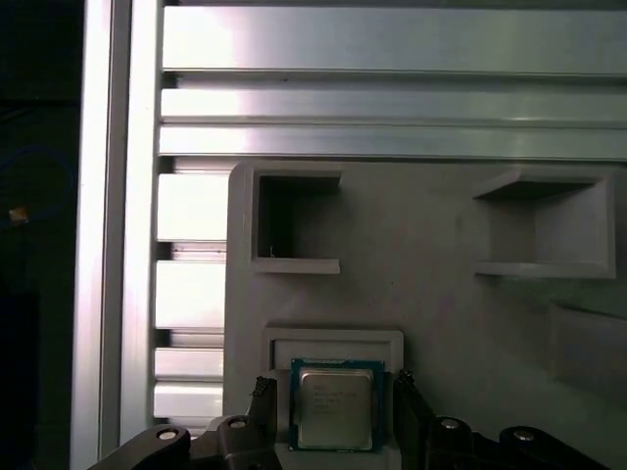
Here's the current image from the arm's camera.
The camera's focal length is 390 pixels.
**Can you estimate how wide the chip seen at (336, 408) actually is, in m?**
0.036 m

